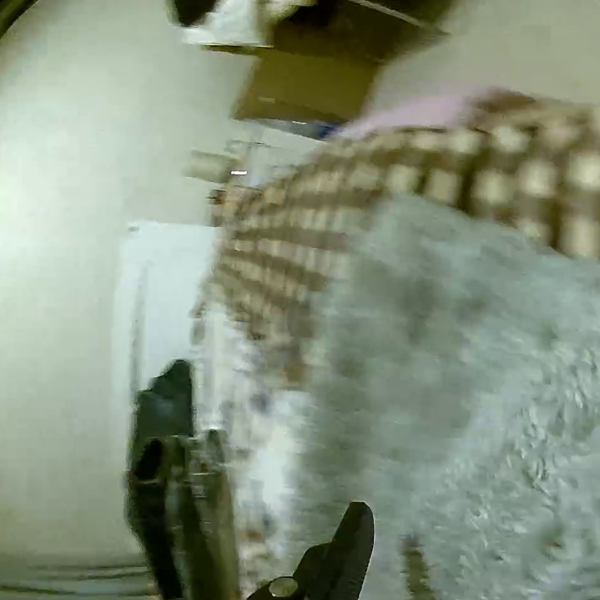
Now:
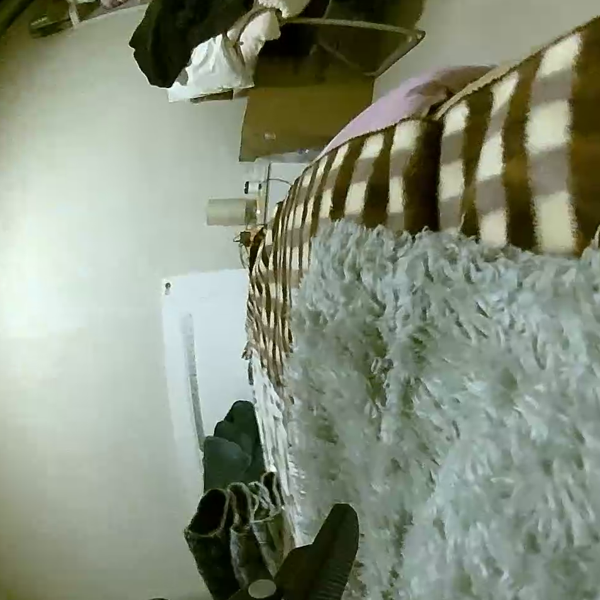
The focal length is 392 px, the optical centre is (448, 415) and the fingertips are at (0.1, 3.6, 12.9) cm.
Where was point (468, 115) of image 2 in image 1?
[525, 142]
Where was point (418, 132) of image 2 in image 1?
[477, 142]
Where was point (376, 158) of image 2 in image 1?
[428, 151]
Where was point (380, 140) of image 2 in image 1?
[433, 137]
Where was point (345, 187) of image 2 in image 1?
[388, 167]
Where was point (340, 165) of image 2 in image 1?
[394, 148]
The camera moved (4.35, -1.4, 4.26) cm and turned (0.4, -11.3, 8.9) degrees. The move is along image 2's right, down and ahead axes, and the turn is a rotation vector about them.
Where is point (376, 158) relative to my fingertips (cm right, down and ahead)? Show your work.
In image 1: (428, 151)
Lens distortion: noticeable, but triangulation still works here
Corrected for the turn = (428, 151) rotated by (-0.4, 11.3, -8.9) degrees = (465, 155)
Parallax in x = 465 − 376 = 89 px
Pixels from centre = 465 − 448 = 17 px
Depth = (focal length × move right − pixels from centre × move ahead) / parallax = (392 × 4.35 − 17 × 4.26) / 89 = (1705.2 − 72.42) / 89 = 1632.78 / 89 = 18.3 cm
Right of the camera ≈ -4.0 cm
Down from the camera ≈ -14.4 cm
From the fingertips = (right, down, depth) − fingertips = (-4.0, -14.4, 18.3) − (0.1, 3.6, 12.9) = (-4.1, -18.0, 5.4) cm
Would the fingertips close on that exact spot? no
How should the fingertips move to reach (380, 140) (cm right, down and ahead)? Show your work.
In image 1: (433, 137)
Lens distortion: noticeable, but triangulation still works here
Corrected for the turn = (433, 137) rotated by (-0.4, 11.3, -8.9) degrees = (468, 140)
Parallax in x = 468 − 380 = 88 px
Pixels from centre = 468 − 448 = 20 px
Depth = (focal length × move right − pixels from centre × move ahead) / parallax = (392 × 4.35 − 20 × 4.26) / 88 = (1705.2 − 85.2) / 88 = 1620 / 88 = 18.4 cm
Right of the camera ≈ -3.9 cm
Down from the camera ≈ -16.0 cm
From the fingertips = (right, down, depth) − fingertips = (-3.9, -16.0, 18.4) − (0.1, 3.6, 12.9) = (-4.0, -19.6, 5.5) cm
Would the fingertips close on that exact spot? no
